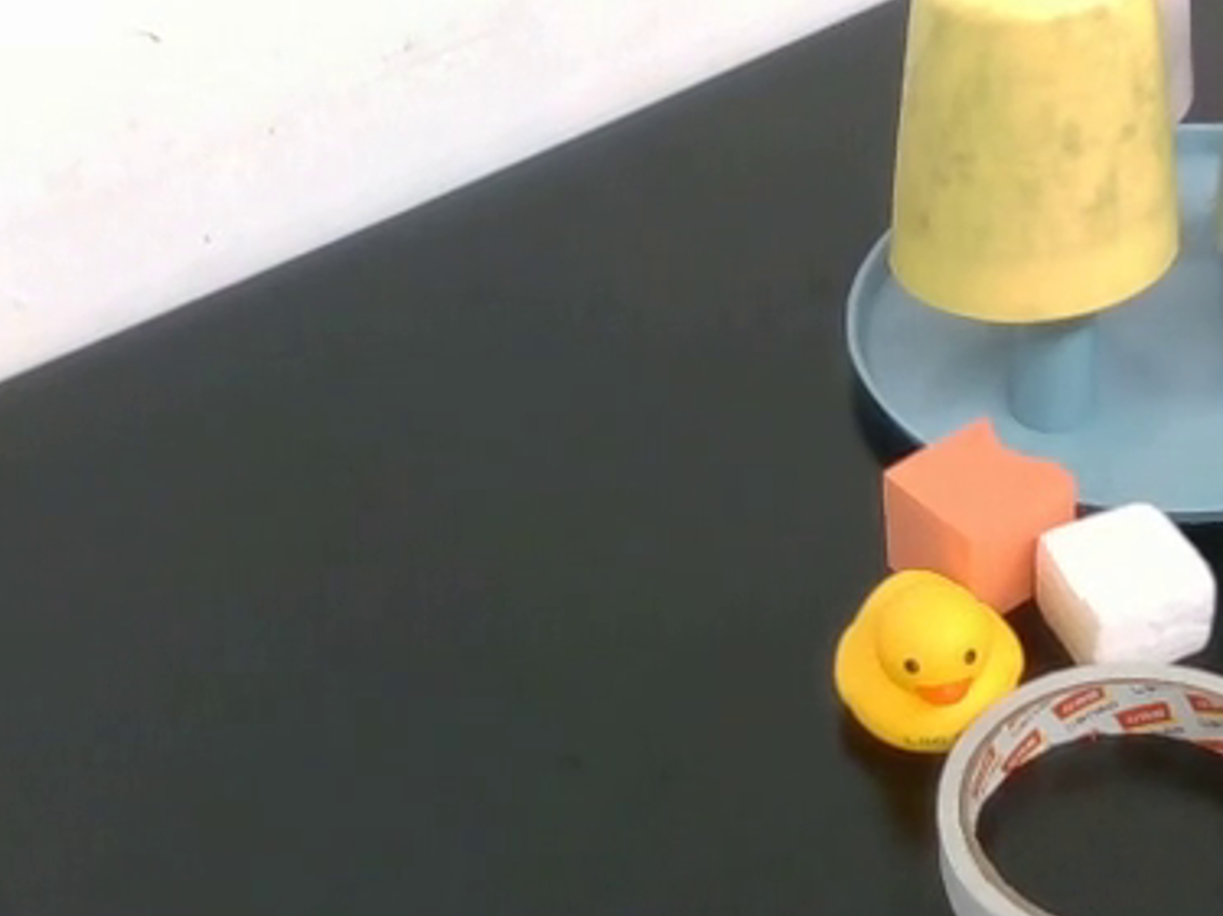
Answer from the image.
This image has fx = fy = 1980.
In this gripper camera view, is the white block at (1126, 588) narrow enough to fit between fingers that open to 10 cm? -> yes
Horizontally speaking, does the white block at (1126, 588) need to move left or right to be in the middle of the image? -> left
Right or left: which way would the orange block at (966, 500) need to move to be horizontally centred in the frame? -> left
